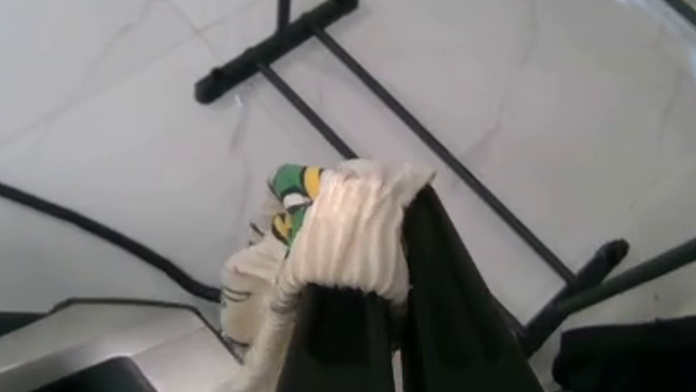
Query: How far into the scene is the surface at (679, 40), counting from the camera?
[A] 51.4 inches
[B] 28.9 inches
[C] 16.2 inches
Result: A
Query: Work out how far the surface at (502, 18) is from the camera's viewpoint.
[A] 70.5 inches
[B] 35.0 inches
[C] 100.0 inches
[D] 49.7 inches
Result: D
Query: Compute the depth of the surface at (299, 11) in camera coordinates.
[A] 92.4 inches
[B] 357.4 inches
[C] 181.7 inches
[D] 47.0 inches
Result: D
Query: How far does the surface at (244, 104) lie from the point of view of this shot?
[A] 67.8 inches
[B] 108.1 inches
[C] 42.6 inches
[D] 172.4 inches
Result: C
